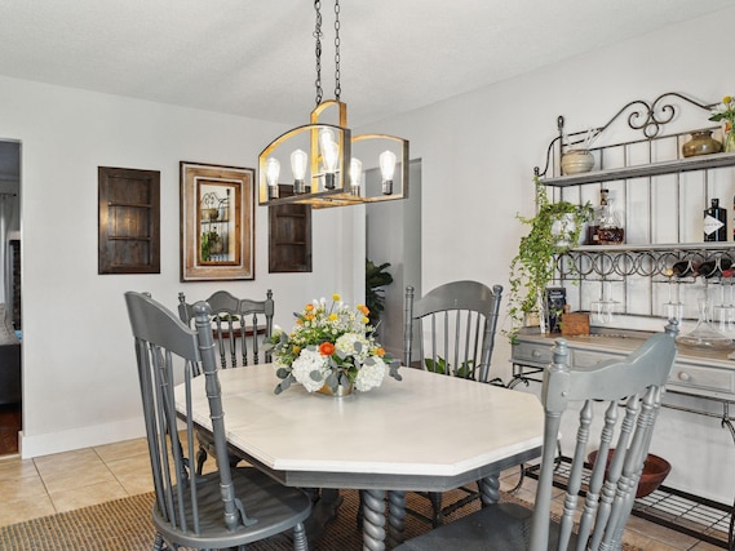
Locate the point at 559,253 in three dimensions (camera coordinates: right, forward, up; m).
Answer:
(1.08, 3.26, 0.12)

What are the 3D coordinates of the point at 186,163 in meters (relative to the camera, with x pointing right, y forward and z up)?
(-1.37, 4.50, 0.85)

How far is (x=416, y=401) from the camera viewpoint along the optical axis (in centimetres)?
206

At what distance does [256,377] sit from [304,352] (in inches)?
20.8

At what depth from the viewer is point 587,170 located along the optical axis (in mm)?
3107

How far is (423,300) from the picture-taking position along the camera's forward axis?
9.52 feet

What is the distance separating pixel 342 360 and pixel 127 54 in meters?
2.38

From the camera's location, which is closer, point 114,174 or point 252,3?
point 252,3

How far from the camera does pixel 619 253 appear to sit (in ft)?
10.2

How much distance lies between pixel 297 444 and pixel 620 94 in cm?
262

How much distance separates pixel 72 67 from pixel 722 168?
362 cm

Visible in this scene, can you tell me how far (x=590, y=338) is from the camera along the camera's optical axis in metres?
2.95

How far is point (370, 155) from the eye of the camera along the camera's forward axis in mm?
4959

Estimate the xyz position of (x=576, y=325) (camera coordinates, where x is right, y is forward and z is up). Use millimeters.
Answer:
(1113, 3097, -268)

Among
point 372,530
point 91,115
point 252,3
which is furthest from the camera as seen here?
point 91,115

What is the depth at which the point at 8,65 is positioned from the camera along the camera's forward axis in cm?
356

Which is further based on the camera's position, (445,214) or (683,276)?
(445,214)

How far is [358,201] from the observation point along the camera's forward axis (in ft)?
8.24

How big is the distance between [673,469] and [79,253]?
12.7 ft

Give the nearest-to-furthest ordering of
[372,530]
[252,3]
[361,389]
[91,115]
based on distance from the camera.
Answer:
[372,530] < [361,389] < [252,3] < [91,115]

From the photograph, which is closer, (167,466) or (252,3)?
(167,466)

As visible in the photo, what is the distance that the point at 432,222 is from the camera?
14.2 ft

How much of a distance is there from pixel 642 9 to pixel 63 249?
374 centimetres
